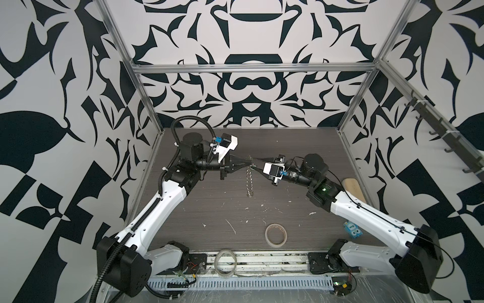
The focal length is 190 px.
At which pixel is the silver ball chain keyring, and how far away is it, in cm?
(249, 188), 65.5 cm
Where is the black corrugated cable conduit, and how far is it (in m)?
(154, 204), 0.463 m
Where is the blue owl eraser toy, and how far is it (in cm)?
(355, 231), 82.3 cm
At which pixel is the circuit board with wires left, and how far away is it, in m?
(196, 263), 0.750 m
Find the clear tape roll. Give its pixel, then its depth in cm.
(216, 258), 72.8 cm
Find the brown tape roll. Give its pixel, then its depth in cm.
(269, 242), 79.2 cm
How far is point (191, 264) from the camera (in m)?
0.746
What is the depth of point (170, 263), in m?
0.598
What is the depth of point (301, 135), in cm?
125.7
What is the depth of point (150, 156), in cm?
115.4
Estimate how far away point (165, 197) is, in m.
0.486
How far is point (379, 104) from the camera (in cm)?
94.1
